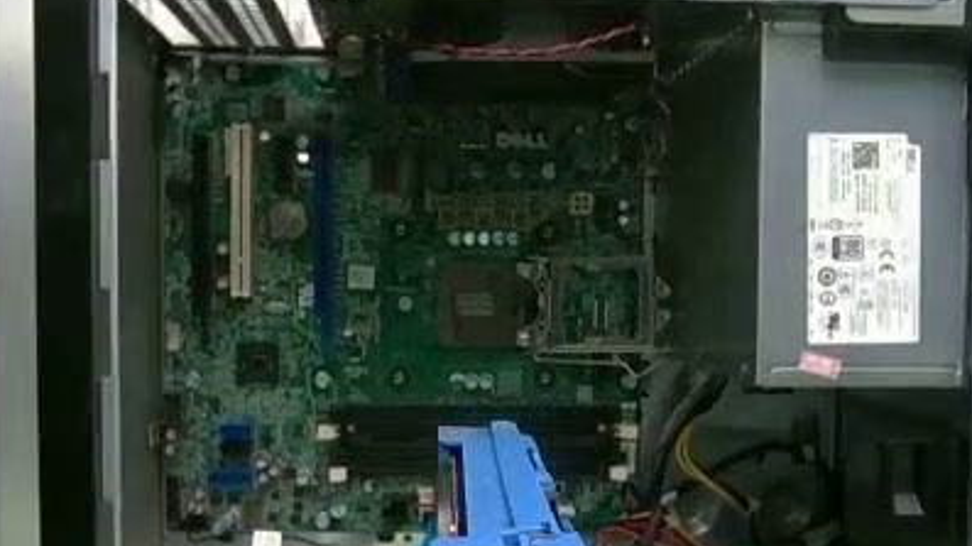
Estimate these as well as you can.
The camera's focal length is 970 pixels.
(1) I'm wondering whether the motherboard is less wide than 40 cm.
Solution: Yes
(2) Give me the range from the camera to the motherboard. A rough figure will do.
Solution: Around 49 cm
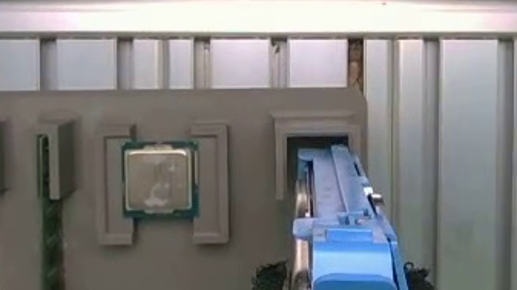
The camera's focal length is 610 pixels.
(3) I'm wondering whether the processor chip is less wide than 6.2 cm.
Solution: Yes
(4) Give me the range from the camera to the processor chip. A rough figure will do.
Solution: Around 29 cm
